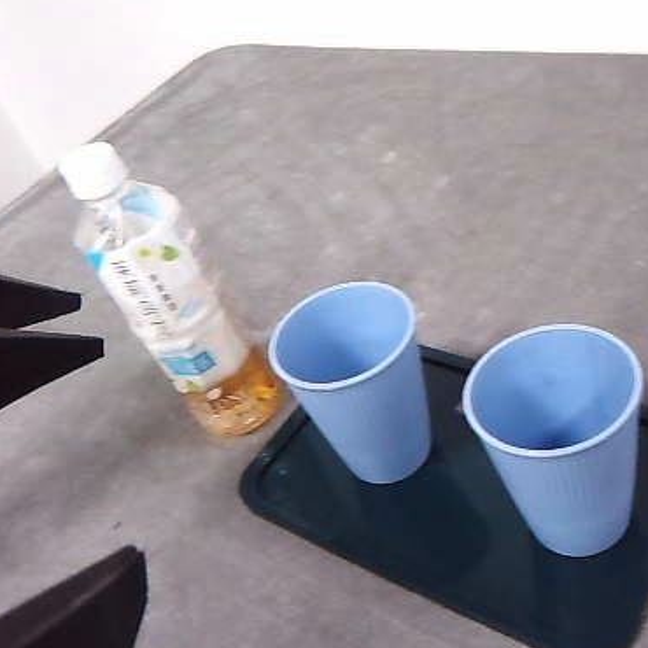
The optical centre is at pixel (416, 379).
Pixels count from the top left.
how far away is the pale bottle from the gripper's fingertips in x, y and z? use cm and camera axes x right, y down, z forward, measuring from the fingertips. -14.2, -7.8, 32.6
